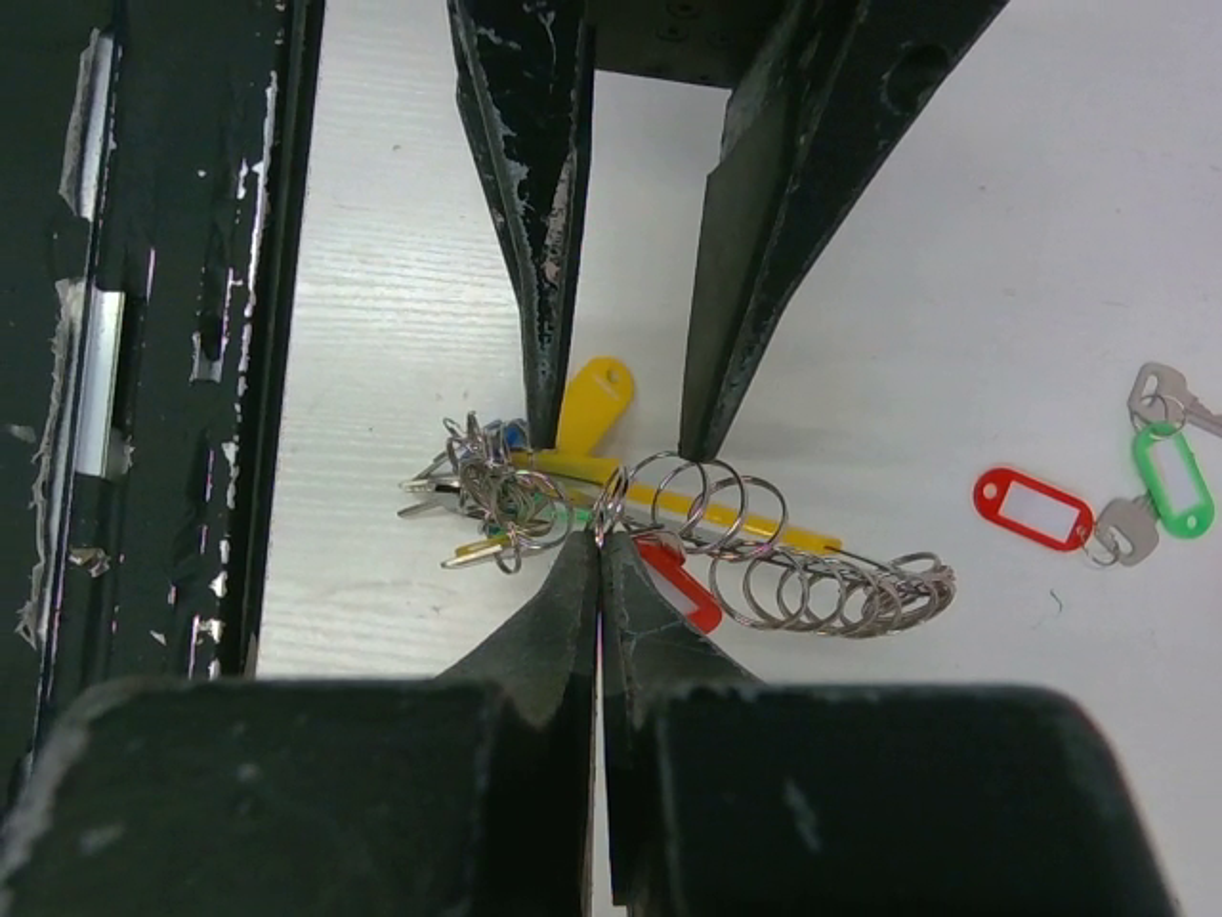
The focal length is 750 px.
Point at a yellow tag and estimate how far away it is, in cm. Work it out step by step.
Location: (600, 390)
Opposite edges: (558, 445), (624, 363)
Span in pixels = sqrt((624 - 558)^2 + (445 - 363)^2) = 105 px
Physical span: about 4.0 cm
Depth = focal length * physical span / span in pixels = 750 * 4.0 / 105 = 28.6 cm
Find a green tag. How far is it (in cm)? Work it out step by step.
Location: (1165, 459)
Opposite edges: (1149, 426), (1199, 535)
Span in pixels = sqrt((1199 - 1149)^2 + (535 - 426)^2) = 120 px
Physical span: about 4.8 cm
Depth = focal length * physical span / span in pixels = 750 * 4.8 / 120 = 30.0 cm
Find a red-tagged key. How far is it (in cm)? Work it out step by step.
Location: (1016, 501)
Opposite edges: (976, 483), (1089, 534)
Span in pixels = sqrt((1089 - 976)^2 + (534 - 483)^2) = 124 px
Physical span: about 4.9 cm
Depth = focal length * physical span / span in pixels = 750 * 4.9 / 124 = 29.6 cm
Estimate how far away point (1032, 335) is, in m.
0.29
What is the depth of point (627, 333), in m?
0.28
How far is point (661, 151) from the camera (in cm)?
29.0
